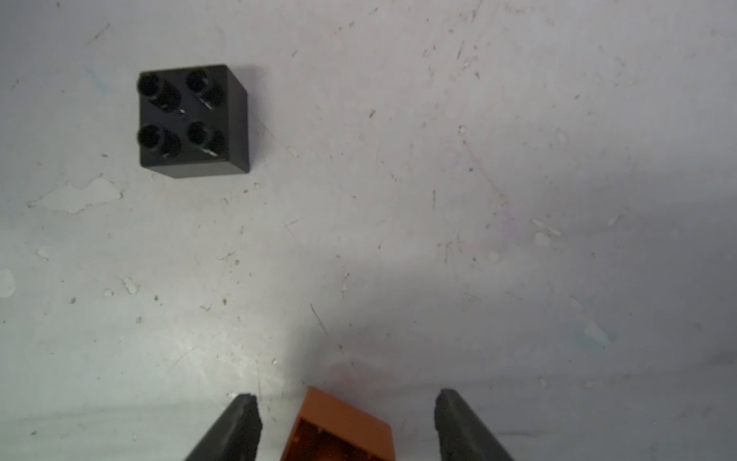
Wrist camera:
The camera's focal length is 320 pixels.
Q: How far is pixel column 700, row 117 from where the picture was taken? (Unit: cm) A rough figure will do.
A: 13cm
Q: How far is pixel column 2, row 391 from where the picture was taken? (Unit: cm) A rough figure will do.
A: 12cm
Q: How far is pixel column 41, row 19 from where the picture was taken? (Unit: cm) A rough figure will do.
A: 12cm
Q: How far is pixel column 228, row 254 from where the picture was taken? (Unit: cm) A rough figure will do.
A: 12cm
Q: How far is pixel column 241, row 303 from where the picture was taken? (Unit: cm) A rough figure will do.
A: 12cm
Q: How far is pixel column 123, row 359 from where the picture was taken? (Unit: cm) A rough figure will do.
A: 12cm
